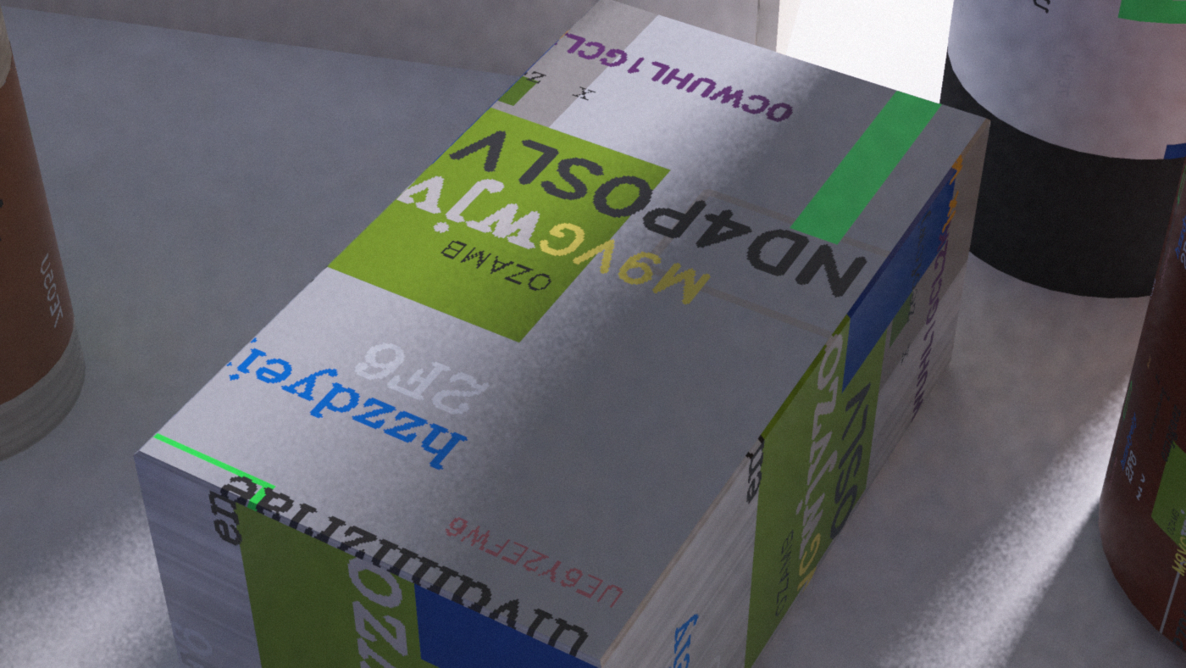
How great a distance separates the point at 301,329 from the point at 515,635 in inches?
3.04

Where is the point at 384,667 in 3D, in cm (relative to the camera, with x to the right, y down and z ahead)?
(-3.4, 5.5, 33.1)

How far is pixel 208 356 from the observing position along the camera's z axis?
445mm

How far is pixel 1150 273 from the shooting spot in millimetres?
455

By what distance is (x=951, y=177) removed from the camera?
0.39m

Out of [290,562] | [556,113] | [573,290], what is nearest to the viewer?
[290,562]

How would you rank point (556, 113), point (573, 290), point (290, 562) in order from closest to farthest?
1. point (290, 562)
2. point (573, 290)
3. point (556, 113)

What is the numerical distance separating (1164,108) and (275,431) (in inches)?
8.07

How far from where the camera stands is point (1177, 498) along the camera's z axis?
1.184 ft

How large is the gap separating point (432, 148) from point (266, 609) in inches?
7.35

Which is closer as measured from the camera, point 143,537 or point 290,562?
point 290,562

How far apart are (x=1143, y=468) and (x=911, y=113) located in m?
0.08

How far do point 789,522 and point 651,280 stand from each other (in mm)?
51

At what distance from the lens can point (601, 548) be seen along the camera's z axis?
1.033 feet

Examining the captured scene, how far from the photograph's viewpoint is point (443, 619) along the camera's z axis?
1.026 feet

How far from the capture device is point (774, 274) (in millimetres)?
363

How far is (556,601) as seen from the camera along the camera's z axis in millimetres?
307

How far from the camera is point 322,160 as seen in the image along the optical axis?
1.631 ft

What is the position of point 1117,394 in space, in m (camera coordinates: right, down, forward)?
(0.114, 0.013, 0.436)

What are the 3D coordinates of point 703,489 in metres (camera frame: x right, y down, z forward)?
(0.018, 0.025, 0.324)

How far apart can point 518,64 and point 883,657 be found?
0.20m

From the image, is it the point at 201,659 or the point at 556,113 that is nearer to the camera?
the point at 201,659
